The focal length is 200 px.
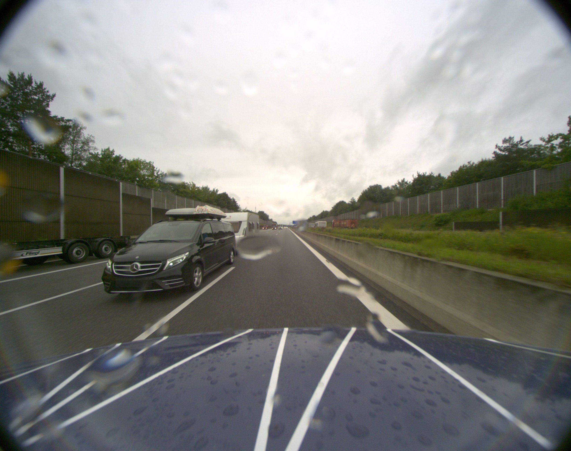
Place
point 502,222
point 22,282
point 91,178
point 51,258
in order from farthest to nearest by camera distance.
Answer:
point 502,222, point 91,178, point 51,258, point 22,282

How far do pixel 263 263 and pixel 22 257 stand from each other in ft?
31.9

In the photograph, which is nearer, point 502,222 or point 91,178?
point 91,178

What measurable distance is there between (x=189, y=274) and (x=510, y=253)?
660cm

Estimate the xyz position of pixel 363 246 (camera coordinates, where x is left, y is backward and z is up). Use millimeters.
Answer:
(-2633, -6871, -628)

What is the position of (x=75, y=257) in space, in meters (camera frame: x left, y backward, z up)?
(10.66, -10.14, -1.51)

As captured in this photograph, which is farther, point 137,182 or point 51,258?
point 137,182

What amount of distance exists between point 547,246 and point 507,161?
43.9 m

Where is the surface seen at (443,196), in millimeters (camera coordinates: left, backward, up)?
(-33784, -43224, 6694)

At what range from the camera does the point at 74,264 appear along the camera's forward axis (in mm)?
10539

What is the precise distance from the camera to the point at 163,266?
4.39 metres

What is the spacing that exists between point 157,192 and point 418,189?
61256 millimetres

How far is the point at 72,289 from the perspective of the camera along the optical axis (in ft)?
19.7

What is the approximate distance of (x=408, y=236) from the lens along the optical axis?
7692mm

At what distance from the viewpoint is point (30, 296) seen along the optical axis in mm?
5488

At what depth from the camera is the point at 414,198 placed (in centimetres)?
5301

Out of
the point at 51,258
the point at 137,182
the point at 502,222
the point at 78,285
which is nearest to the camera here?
the point at 78,285

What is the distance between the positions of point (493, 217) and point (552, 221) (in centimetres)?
1083

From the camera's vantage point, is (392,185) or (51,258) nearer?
(51,258)

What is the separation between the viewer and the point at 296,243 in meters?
19.0

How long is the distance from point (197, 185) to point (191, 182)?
1875mm

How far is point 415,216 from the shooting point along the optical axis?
166 feet

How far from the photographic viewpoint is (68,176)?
1466cm
